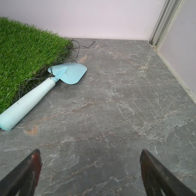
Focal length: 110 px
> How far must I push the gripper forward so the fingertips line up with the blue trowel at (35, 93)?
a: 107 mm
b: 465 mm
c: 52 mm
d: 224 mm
a
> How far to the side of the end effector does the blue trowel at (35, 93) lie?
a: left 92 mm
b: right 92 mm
a
